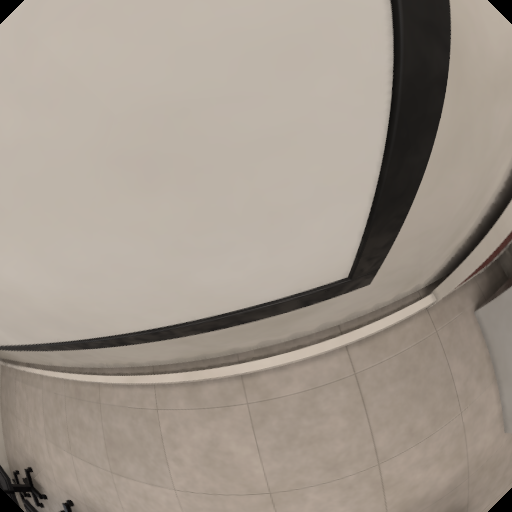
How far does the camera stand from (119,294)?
166 mm

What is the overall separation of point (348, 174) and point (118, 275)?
0.184 metres

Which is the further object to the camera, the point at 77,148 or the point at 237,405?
the point at 237,405

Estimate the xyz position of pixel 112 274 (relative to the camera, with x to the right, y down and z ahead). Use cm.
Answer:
(-11.7, 1.5, 14.1)

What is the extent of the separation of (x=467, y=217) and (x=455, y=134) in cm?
46.3

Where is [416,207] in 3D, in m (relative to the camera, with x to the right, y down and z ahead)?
(0.348, -0.105, 0.348)

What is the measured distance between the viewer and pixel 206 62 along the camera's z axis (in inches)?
2.10

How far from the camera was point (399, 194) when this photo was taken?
127 millimetres

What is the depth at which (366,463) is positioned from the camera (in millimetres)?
582

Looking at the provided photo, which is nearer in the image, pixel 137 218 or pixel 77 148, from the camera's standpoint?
pixel 77 148

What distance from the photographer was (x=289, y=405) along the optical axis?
0.884 metres

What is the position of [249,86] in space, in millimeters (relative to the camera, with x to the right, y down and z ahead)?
(-3, -69, 65)

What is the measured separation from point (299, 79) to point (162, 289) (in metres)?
0.183

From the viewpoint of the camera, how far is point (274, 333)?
865 mm

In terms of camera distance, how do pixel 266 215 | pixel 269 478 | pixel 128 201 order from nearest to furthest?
pixel 128 201 < pixel 266 215 < pixel 269 478

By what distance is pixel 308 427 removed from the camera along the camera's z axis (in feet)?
2.602

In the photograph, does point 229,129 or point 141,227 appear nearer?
point 229,129

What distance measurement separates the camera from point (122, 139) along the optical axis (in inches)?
2.72

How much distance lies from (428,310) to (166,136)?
1.480 metres

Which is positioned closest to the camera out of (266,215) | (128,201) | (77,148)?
(77,148)

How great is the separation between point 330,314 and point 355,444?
77.0 cm

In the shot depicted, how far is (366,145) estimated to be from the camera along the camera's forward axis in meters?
0.097

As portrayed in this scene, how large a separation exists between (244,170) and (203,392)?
4.128 ft
